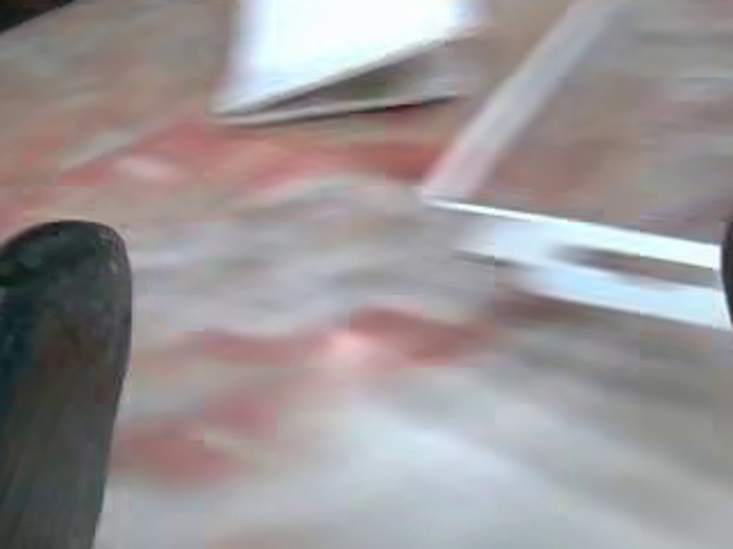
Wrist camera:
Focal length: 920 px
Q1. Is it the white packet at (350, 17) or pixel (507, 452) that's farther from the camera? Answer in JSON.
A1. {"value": "white packet at (350, 17)"}

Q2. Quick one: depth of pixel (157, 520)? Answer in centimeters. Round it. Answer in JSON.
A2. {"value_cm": 16}

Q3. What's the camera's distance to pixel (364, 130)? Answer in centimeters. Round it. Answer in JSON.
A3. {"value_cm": 28}

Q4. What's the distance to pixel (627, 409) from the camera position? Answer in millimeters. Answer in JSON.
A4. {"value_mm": 166}

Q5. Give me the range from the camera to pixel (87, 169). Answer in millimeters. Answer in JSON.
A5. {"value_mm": 302}

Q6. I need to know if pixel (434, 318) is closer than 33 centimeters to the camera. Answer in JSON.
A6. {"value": true}

